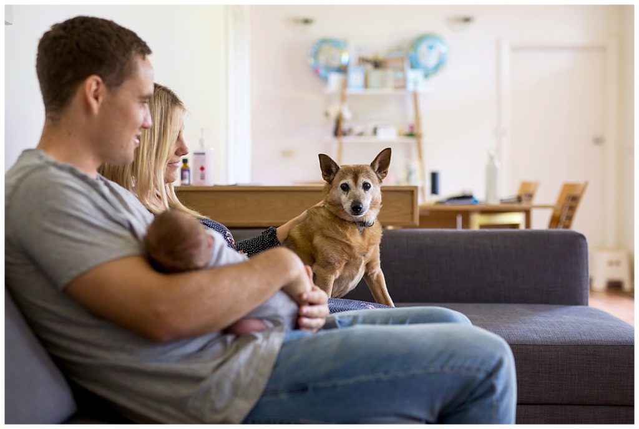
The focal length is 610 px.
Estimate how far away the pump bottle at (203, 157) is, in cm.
244.7
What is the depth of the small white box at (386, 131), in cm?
603.1
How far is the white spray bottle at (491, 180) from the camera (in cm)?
376.8
